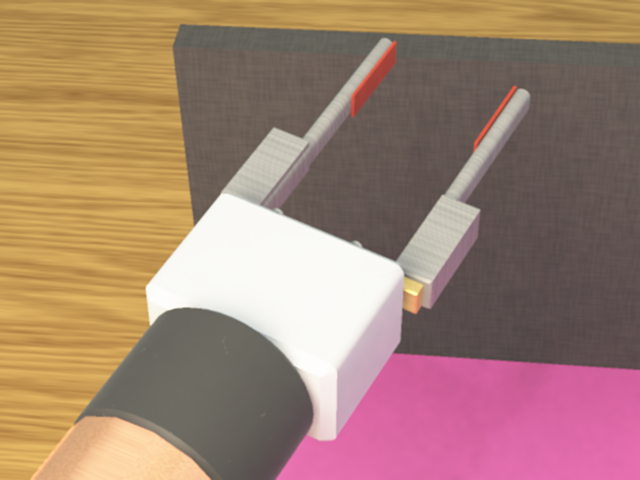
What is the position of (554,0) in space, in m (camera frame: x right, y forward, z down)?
(0.318, 2.362, -0.325)

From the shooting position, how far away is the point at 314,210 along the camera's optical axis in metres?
0.922

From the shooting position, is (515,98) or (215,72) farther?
(215,72)

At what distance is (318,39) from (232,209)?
22.8 cm

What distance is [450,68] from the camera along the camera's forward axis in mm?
849

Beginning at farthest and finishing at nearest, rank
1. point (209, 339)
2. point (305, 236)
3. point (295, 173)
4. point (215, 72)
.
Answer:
point (215, 72)
point (295, 173)
point (305, 236)
point (209, 339)

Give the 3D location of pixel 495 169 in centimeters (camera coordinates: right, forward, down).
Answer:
(8.9, 88.7, -3.6)

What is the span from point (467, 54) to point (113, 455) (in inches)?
13.78

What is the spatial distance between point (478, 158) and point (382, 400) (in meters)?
0.287

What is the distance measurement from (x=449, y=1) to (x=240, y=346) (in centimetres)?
181.9

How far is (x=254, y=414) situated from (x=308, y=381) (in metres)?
0.030

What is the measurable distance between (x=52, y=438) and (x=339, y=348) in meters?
1.226

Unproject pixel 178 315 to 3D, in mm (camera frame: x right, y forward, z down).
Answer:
(-50, 614, 27)

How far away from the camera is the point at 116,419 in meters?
0.581

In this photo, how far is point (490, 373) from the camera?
0.968 m

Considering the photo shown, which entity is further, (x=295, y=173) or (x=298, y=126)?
(x=298, y=126)

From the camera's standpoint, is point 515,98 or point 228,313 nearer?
point 228,313

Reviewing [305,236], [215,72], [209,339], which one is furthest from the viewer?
[215,72]

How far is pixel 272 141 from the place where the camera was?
70.1 centimetres

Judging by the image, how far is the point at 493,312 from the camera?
3.124 ft

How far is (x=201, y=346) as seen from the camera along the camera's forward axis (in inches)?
23.57

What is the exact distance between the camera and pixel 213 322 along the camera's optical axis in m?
0.606

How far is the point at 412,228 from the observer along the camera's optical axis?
0.920 metres
